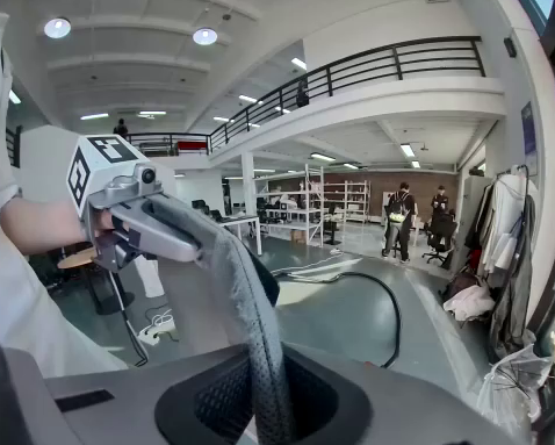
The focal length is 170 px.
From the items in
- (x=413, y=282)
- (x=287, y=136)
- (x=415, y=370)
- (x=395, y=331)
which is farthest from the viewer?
(x=287, y=136)

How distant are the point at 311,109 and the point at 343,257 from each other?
325.1 cm

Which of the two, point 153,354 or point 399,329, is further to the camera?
point 399,329

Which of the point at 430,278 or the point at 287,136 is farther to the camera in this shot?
the point at 287,136

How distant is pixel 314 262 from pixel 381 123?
3492 millimetres

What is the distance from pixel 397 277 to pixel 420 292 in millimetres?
519

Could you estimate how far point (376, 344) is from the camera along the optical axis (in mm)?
1149

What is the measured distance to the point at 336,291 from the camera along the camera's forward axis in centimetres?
209.0

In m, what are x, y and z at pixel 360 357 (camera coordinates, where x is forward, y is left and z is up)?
(1.045, -0.667, -1.020)

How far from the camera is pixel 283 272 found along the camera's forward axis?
2.73 meters

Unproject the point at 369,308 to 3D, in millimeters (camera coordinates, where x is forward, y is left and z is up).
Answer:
(1669, -1042, -921)

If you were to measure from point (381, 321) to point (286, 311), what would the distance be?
3.281 feet

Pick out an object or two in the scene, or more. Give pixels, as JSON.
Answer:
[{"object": "bag", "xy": [253, 336]}]

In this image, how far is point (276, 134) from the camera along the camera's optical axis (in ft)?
15.18

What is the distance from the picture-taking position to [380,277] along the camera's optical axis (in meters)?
2.43

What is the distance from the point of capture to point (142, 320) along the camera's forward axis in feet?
4.75

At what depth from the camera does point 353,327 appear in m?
1.41

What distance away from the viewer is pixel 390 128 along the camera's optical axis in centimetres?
380.5
